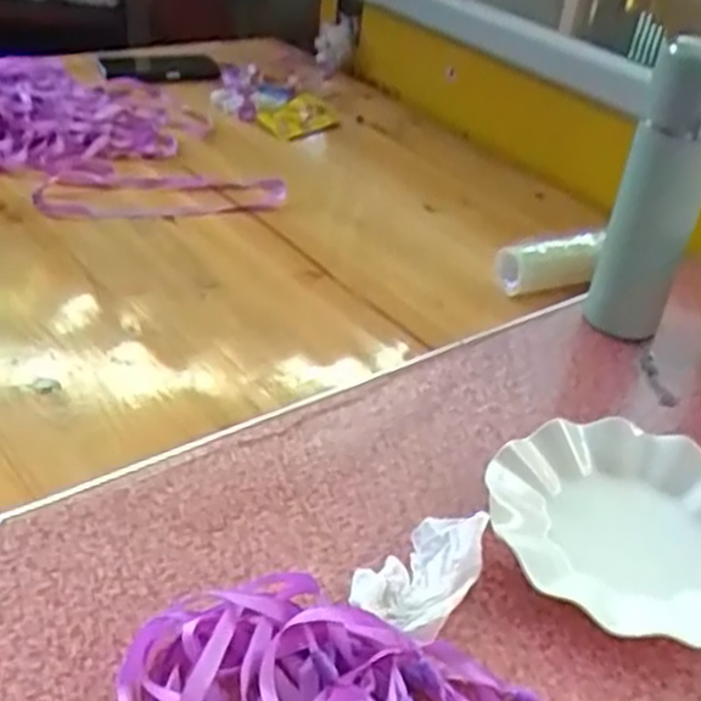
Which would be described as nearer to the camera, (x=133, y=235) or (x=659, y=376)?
(x=659, y=376)

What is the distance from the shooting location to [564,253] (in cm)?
78.9

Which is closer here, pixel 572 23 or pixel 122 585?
pixel 122 585

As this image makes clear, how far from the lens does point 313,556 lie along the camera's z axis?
50.6 cm

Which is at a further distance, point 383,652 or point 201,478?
point 201,478

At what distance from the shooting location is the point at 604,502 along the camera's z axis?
552 mm

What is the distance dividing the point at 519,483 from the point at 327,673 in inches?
7.43

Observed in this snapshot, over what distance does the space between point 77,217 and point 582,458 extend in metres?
0.57

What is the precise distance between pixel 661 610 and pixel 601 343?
0.932ft

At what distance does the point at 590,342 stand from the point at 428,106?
0.55 meters

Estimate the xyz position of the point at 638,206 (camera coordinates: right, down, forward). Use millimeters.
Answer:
(223, -111, 654)

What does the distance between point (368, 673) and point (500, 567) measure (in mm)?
120

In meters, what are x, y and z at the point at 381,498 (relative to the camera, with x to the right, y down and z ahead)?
(0.021, 0.097, 0.550)

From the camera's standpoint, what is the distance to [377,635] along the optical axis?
0.44 metres

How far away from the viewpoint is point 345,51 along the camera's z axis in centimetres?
122.6

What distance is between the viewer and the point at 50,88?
1.04m

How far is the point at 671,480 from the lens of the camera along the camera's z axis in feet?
1.83

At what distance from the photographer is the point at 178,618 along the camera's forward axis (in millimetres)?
439

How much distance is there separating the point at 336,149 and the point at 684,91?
55.2 cm

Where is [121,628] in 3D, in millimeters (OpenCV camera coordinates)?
(-124, 151, 456)

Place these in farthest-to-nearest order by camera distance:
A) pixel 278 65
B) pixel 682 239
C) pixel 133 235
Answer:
1. pixel 278 65
2. pixel 133 235
3. pixel 682 239

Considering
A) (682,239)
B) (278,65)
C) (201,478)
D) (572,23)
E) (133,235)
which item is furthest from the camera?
(572,23)

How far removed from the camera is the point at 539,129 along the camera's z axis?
3.765ft
